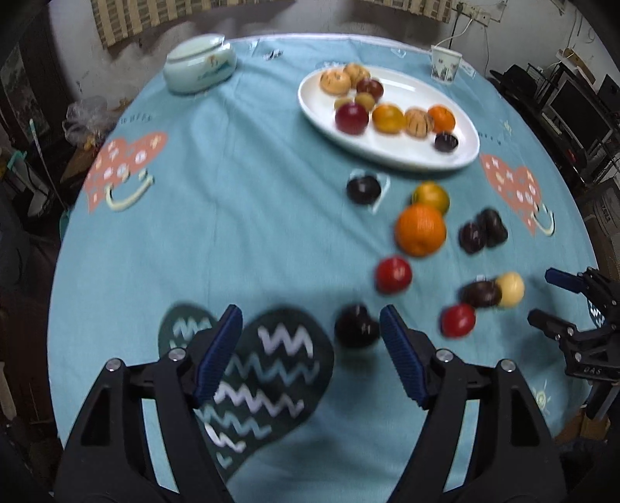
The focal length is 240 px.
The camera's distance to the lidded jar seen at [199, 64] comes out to 264 mm.
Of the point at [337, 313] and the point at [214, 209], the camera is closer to the point at [337, 313].
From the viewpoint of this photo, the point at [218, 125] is 264 mm away.
